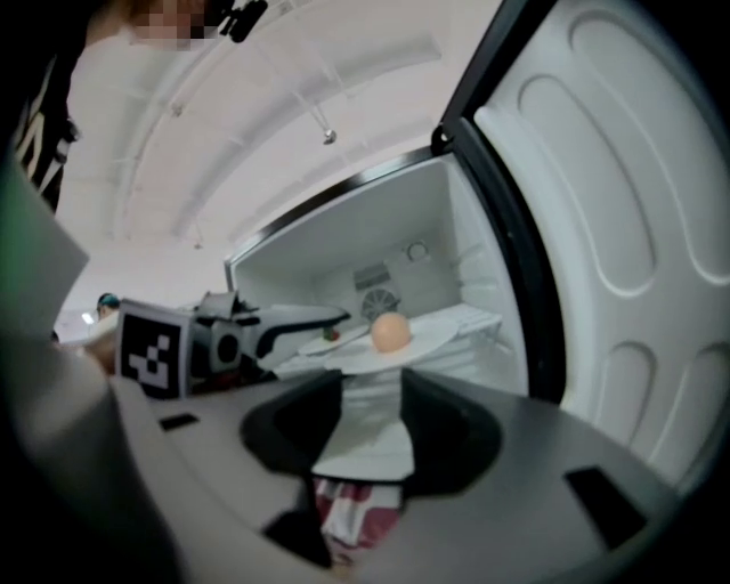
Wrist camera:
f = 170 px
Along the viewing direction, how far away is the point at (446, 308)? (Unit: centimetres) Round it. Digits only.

35

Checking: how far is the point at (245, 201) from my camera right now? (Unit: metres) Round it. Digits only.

2.54

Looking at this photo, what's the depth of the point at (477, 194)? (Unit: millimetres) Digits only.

146

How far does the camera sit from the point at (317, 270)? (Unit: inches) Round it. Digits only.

16

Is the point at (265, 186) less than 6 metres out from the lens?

yes

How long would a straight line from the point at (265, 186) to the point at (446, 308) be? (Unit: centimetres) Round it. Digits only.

339

